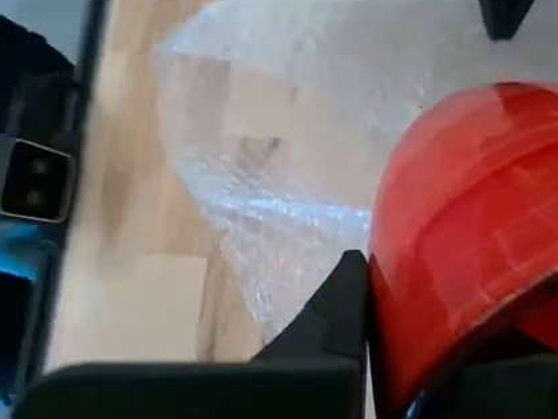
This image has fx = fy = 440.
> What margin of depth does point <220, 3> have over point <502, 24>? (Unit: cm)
8.5
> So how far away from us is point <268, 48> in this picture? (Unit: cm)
27.0
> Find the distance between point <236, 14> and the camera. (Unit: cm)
28.2
